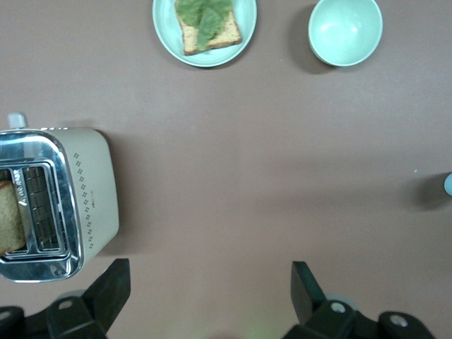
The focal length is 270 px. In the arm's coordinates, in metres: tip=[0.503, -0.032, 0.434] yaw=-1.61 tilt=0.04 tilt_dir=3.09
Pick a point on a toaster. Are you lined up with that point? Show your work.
Toaster: pixel (53, 201)
Where the gripper would land: (223, 175)
Gap right in the picture ≈ -0.265 m
Gap up in the picture ≈ -0.011 m
Picture right, in the arm's axes = (cos(yaw), sin(yaw)) = (cos(-1.61), sin(-1.61)) = (-0.039, -0.999)
Picture up, in the arm's axes = (-sin(yaw), cos(yaw)) = (0.999, -0.039)
Move = gap right * picture right + gap up * picture up = -0.265 * (-0.039, -0.999) + (-0.011) * (0.999, -0.039) = (-0.001, 0.265) m
Goal = tip + move = (0.503, -0.032) + (-0.001, 0.265) = (0.502, 0.233) m
Distance to move = sqrt((-0.001)^2 + 0.265^2) = 0.265 m
Lined up (within 0.02 m)? 0.265 >= 0.02, so no
